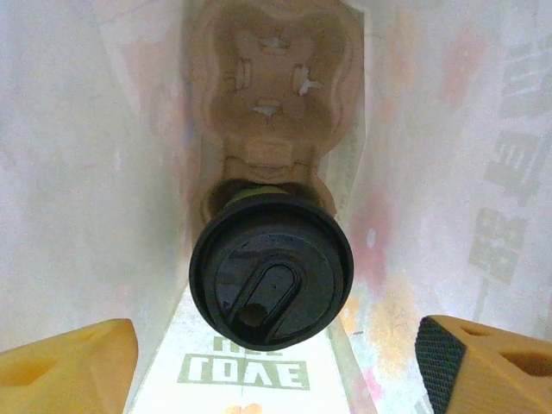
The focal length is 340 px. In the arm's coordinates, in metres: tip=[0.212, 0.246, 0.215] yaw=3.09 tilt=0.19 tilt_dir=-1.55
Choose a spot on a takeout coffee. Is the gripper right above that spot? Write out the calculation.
Takeout coffee: at (272, 272)
Spot straight below the gripper: (278, 239)
Error right in the picture: about -0.003 m
Error up in the picture: about -0.018 m
Picture right, in the arm's axes = (cos(yaw), sin(yaw)) = (cos(3.09), sin(3.09)) = (-0.999, 0.052)
Picture up, in the arm's axes = (-sin(yaw), cos(yaw)) = (-0.052, -0.999)
Move = error right * picture right + error up * picture up = -0.003 * (-0.999, 0.052) + (-0.018) * (-0.052, -0.999) = (0.004, 0.018) m
Target = tip + move = (0.212, 0.246) + (0.004, 0.018) = (0.216, 0.264) m
Length of the move = sqrt(0.004^2 + 0.018^2) = 0.018 m
Lined up (within 0.02 m)? 0.018 < 0.02, so yes
